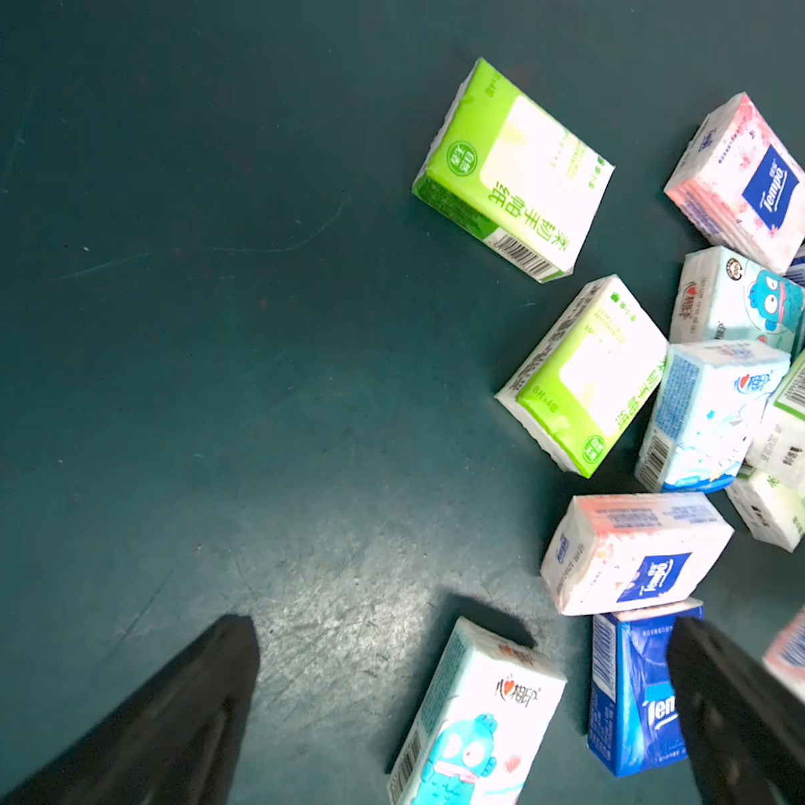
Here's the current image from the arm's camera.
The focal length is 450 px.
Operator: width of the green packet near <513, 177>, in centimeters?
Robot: 7.2
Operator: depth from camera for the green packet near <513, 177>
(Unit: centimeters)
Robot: 18.3
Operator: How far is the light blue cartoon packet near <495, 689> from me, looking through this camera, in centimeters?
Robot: 19.0
